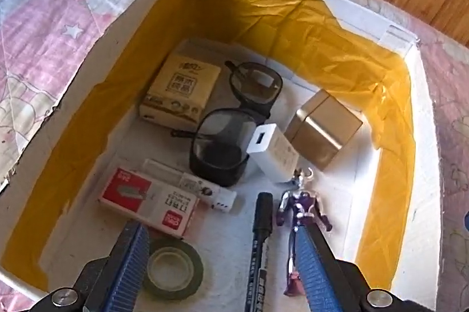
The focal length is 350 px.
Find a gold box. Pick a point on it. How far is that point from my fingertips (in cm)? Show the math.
Where the fingertips would meet: pixel (218, 230), depth ≈ 13.1 cm
Gold box: pixel (324, 124), depth ≈ 29.7 cm
Ahead = object depth - fingertip depth = 29.7 - 13.1 = 16.6 cm
Right of the fingertips ≈ 9.1 cm
Down from the fingertips ≈ -4.7 cm
Straight-line distance = √(ahead² + right² + down²) = √(16.6² + 9.1² + (-4.7)²) = 19.5 cm
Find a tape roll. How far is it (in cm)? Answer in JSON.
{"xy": [174, 274], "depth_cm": 24.5}
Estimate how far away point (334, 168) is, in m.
0.327
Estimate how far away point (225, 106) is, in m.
0.334
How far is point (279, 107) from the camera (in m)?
0.358
